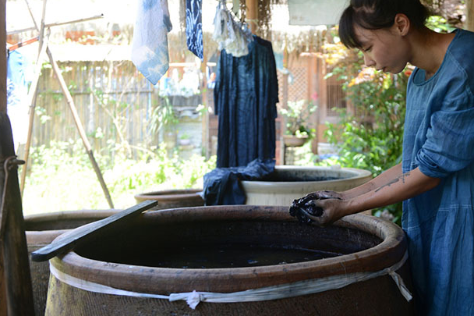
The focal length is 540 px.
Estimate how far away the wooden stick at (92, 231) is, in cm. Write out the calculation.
Edge pixels: (31, 260), (153, 200)
Actual size ≈ 42.2 cm
Size in pixels = √((153 − 31)² + (260 − 200)²) = 136 px
Distance = focal length × actual size ÷ size in pixels = 540 × 42.2 ÷ 136 = 167.6 cm
